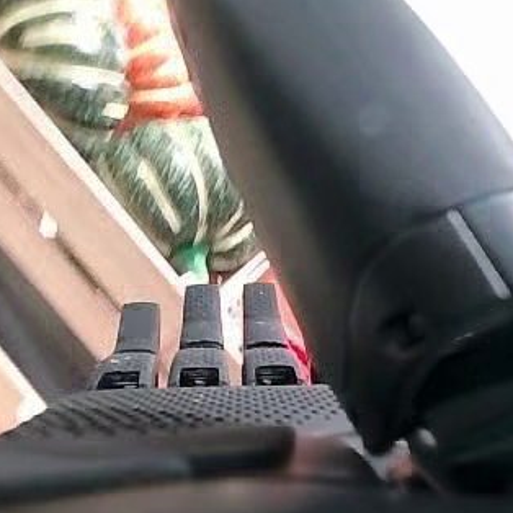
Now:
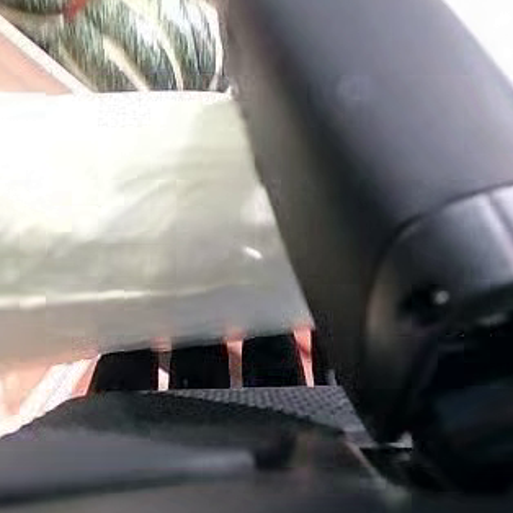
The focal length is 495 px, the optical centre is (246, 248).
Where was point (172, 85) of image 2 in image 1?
[195, 210]
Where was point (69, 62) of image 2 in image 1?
[102, 176]
